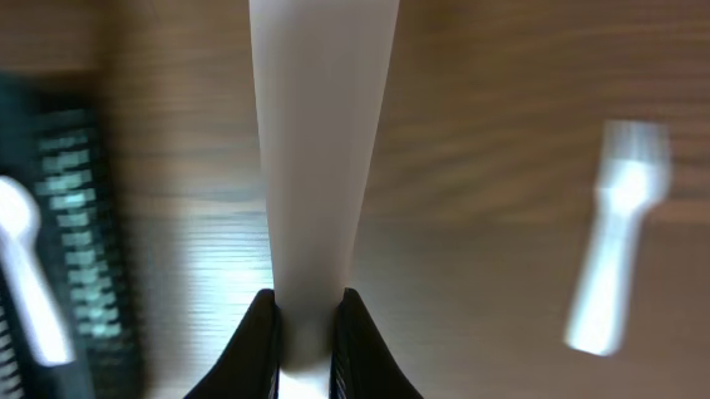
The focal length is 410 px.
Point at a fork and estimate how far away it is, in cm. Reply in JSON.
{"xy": [636, 158], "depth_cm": 25.4}
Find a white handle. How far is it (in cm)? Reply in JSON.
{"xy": [593, 334], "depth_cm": 28.3}
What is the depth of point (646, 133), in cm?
25.0
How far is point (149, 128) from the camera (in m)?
0.284
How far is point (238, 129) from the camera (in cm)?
27.7
